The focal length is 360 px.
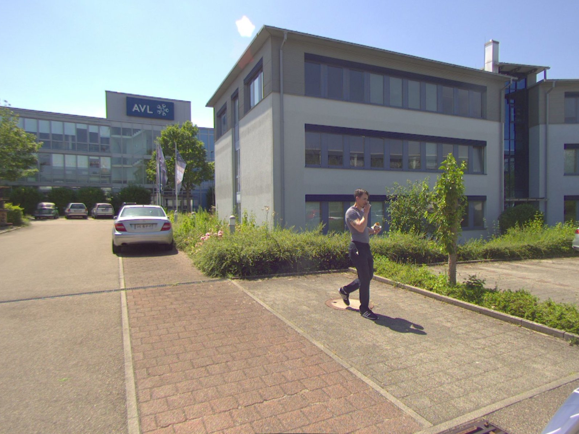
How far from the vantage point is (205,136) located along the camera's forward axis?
49337 millimetres

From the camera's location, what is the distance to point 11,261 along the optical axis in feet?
31.1

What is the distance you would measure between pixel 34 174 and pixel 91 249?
3615 centimetres

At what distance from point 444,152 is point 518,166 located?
5.74 metres

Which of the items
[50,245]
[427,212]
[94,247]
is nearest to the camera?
[427,212]

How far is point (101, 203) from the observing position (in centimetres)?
3525

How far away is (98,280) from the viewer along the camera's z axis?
23.0 ft

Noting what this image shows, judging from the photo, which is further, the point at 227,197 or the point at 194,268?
the point at 227,197

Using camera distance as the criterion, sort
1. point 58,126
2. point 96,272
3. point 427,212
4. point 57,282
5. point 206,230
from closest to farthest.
1. point 427,212
2. point 57,282
3. point 96,272
4. point 206,230
5. point 58,126

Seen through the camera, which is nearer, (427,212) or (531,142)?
(427,212)

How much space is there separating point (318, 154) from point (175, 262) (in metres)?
10.0

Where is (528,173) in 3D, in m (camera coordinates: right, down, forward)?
(15.87, -2.78, 23.52)

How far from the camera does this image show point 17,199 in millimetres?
36222

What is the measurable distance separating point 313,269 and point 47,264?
648 cm

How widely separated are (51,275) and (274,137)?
34.7 ft

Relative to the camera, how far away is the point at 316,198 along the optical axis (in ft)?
55.6

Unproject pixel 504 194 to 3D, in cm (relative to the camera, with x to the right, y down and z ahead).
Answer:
(1320, -134, 2173)

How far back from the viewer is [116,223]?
10.6 metres

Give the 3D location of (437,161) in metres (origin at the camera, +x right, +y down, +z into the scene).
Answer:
(8.41, -3.05, 20.16)

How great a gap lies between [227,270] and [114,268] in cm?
281

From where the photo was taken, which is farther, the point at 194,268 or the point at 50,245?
the point at 50,245

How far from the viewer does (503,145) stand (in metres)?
21.7

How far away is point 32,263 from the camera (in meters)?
9.05
